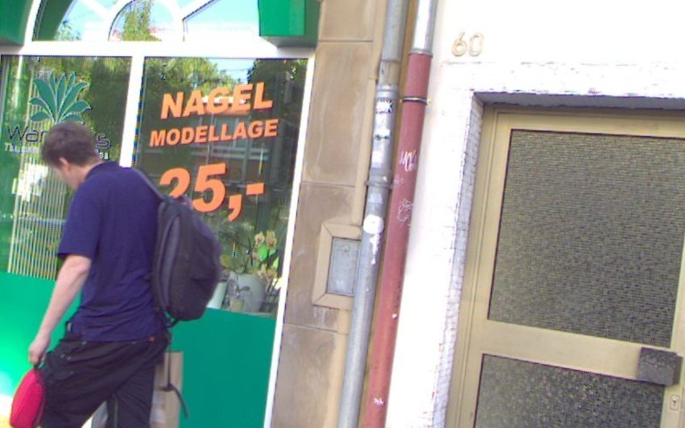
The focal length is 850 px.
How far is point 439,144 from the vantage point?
4.39 meters

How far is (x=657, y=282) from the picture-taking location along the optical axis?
4204 millimetres

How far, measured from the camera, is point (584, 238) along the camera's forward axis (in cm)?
433

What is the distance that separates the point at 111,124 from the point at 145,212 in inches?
339

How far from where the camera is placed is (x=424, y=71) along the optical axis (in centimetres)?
426

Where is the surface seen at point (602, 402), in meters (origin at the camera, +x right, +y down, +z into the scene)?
(1.23, 0.88, 4.25)

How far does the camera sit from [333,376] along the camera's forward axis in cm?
438

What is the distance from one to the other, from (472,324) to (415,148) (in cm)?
94

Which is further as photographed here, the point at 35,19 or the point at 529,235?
the point at 35,19

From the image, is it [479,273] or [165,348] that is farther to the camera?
[479,273]

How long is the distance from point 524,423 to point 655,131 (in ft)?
4.89

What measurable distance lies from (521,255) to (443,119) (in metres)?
0.76

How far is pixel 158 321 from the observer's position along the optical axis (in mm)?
3452

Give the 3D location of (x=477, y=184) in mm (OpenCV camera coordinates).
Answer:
(680, -145, 4519)

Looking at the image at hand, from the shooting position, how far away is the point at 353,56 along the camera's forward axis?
4495mm

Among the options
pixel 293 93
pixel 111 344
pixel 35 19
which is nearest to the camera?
pixel 111 344

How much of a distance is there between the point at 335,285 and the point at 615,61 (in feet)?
5.44

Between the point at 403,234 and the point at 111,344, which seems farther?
the point at 403,234

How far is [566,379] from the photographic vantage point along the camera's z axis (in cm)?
427

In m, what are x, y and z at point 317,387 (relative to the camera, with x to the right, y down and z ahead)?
(-0.14, 0.87, 4.41)

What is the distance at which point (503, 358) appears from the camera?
14.5 ft

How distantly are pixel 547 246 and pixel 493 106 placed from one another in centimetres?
75

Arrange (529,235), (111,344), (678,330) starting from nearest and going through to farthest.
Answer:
(111,344)
(678,330)
(529,235)
